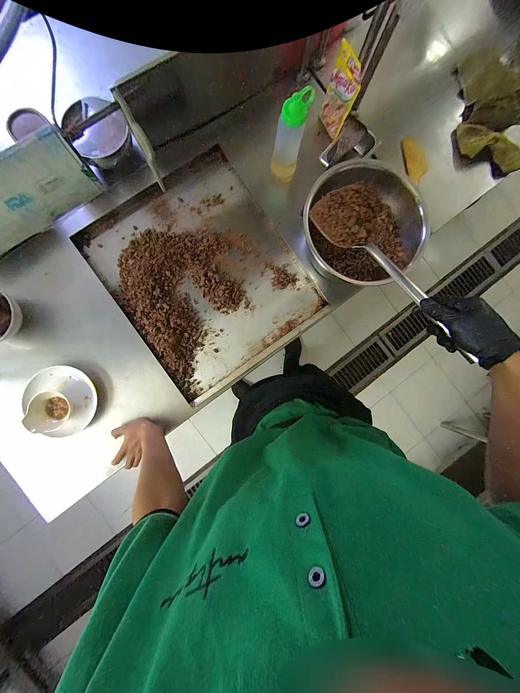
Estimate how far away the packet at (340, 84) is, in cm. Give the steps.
Edges: (354, 50), (328, 137)
True size ~ 26.1 cm
Size in the image = sqrt((354 - 328)**2 + (137 - 50)**2) = 91 px
Focal length ~ 220 px
Depth = focal length * true size / size in the image = 220 * 26.1 / 91 = 63.1 cm
